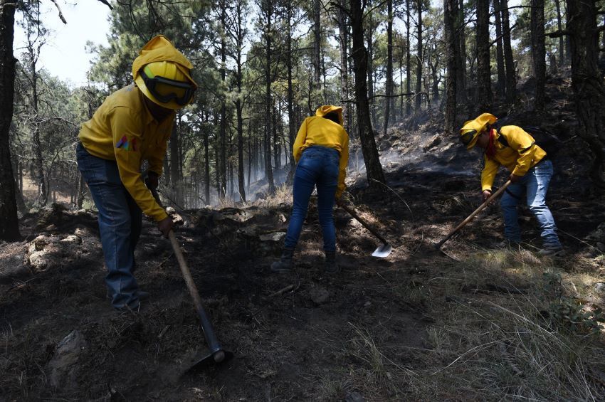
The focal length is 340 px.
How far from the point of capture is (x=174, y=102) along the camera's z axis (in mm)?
2287

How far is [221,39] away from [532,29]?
39.3 ft

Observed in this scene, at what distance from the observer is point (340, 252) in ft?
14.4

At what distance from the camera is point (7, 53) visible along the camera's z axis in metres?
4.65

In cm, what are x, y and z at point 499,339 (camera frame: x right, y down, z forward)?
(116, 82, 200)

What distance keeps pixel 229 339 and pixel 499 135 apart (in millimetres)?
3645

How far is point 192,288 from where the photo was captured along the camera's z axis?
214 cm

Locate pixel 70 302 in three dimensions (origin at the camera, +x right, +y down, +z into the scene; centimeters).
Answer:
(-180, 79, 263)

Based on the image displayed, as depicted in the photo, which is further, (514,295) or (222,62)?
(222,62)

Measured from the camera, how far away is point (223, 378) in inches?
70.9

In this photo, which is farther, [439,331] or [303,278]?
[303,278]

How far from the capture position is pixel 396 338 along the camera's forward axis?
2.19 m

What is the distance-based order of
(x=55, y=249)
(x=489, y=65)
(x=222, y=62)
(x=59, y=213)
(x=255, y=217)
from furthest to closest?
(x=222, y=62) → (x=489, y=65) → (x=255, y=217) → (x=59, y=213) → (x=55, y=249)

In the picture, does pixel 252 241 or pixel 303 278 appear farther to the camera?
pixel 252 241

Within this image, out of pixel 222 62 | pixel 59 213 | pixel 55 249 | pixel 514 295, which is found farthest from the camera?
pixel 222 62

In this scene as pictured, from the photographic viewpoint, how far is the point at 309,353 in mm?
2031

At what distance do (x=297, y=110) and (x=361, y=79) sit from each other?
67.9 ft

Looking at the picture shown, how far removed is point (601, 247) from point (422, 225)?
2058 millimetres

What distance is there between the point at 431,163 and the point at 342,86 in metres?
3.31

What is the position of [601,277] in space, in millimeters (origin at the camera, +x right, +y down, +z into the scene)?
(2634, 677, 2988)

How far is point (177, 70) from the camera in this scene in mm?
2211

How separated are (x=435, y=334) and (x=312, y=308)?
90 cm

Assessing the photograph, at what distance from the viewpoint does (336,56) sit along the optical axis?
2489 cm
